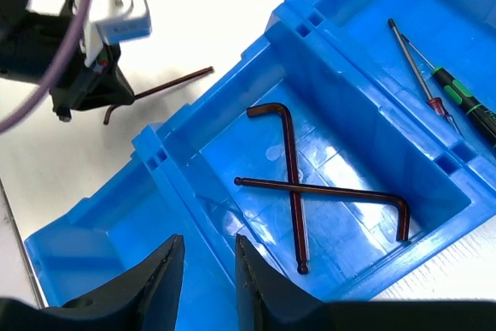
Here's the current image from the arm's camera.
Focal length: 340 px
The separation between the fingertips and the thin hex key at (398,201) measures 21 cm.
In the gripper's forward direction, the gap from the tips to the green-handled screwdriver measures 15 cm.
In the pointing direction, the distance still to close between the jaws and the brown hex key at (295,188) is 13 cm.
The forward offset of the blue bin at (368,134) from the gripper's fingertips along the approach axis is 12 cm.
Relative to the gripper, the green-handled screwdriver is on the right.
